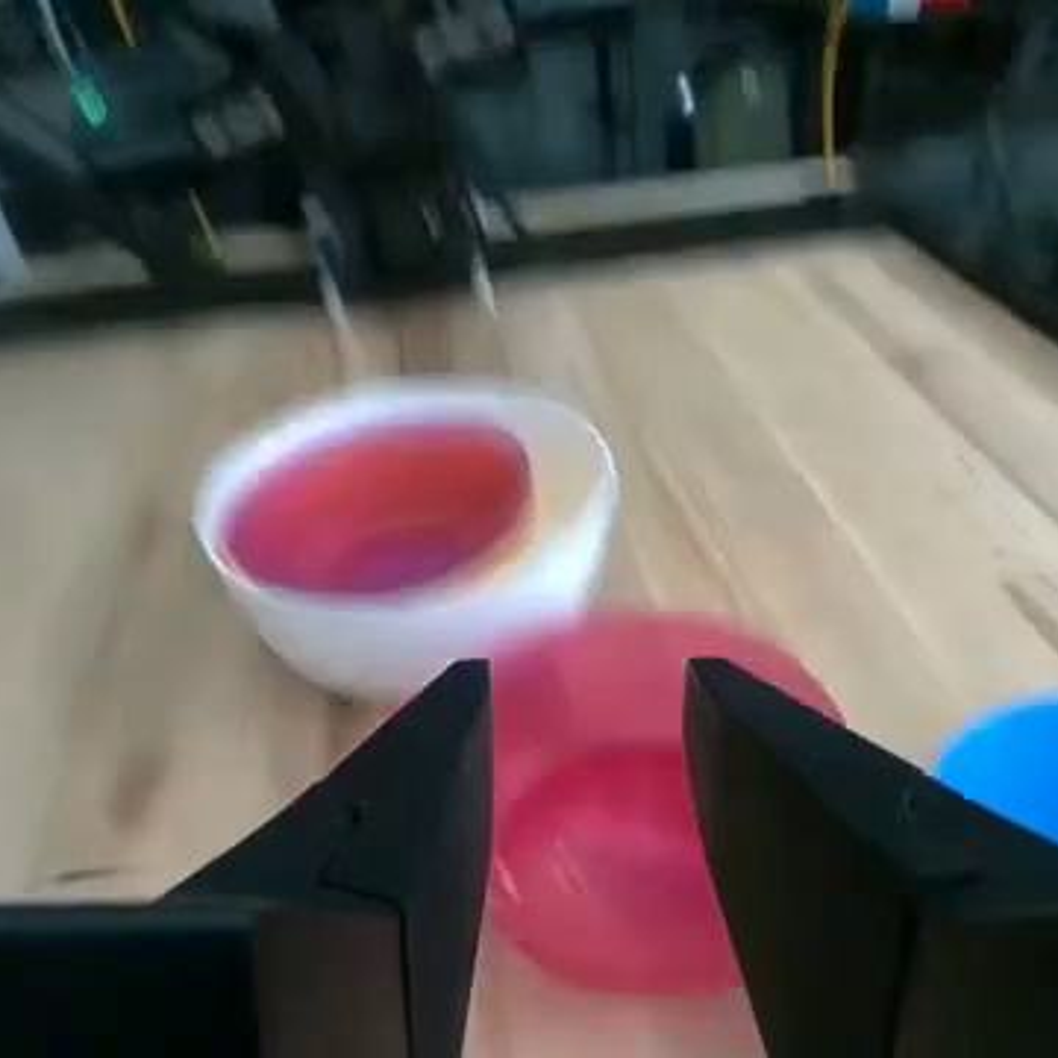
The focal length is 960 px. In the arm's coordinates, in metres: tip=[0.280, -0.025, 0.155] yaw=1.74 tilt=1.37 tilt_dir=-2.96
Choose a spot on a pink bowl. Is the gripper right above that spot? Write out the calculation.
Pink bowl: at (603, 839)
Where the gripper would land: below the image
Gap right in the image ≈ 0.002 m
Gap up in the image ≈ 0.114 m
Image right, in the arm's axes = (cos(yaw), sin(yaw)) = (cos(1.74), sin(1.74)) = (-0.168, 0.986)
Image up, in the arm's axes = (-sin(yaw), cos(yaw)) = (-0.986, -0.168)
Move = gap right × image right + gap up × image up = 0.002 × (-0.168, 0.986) + 0.114 × (-0.986, -0.168) = (-0.113, -0.017) m
New position = tip + move = (0.280, -0.025) + (-0.113, -0.017) = (0.167, -0.042) m
Length of the move = √((-0.113)² + (-0.017)²) = 0.114 m
Lined up (within 0.02 m)? 0.114 ≥ 0.02, so no
